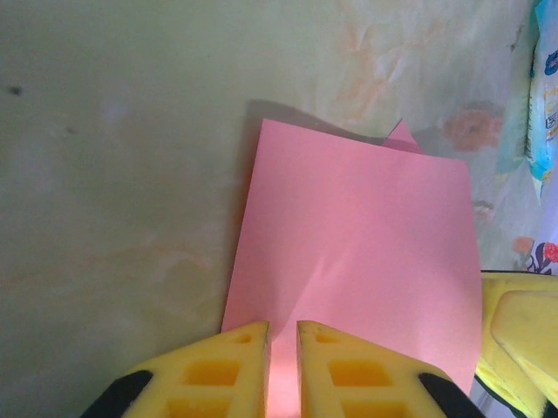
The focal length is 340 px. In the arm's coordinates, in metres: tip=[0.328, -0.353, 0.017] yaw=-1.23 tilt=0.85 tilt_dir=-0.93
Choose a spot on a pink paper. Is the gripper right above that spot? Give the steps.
Pink paper: pixel (357, 243)
Spot straight below the gripper: (282, 315)
Error right in the image ~ 0.030 m
Error up in the image ~ 0.014 m
Image right, in the arm's axes = (cos(yaw), sin(yaw)) = (cos(-1.23), sin(-1.23)) = (0.334, -0.942)
Image up, in the arm's axes = (-sin(yaw), cos(yaw)) = (0.942, 0.334)
Move = error right * image right + error up * image up = 0.030 * (0.334, -0.942) + 0.014 * (0.942, 0.334) = (0.023, -0.024) m
Goal = tip + move = (0.328, -0.353) + (0.023, -0.024) = (0.351, -0.377) m
Length of the move = sqrt(0.023**2 + (-0.024)**2) = 0.033 m
Lined up (within 0.02 m)? 0.033 >= 0.02, so no
